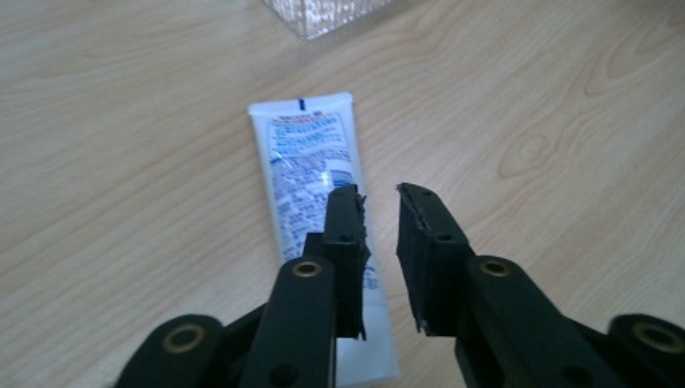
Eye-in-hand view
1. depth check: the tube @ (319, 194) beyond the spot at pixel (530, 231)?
no
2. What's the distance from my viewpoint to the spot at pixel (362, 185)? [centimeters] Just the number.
18.7
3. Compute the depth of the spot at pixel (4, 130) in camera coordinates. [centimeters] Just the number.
20.1
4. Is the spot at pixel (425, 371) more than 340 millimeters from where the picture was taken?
no
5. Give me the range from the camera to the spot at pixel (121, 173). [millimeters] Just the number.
191
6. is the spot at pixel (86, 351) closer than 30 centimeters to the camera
yes
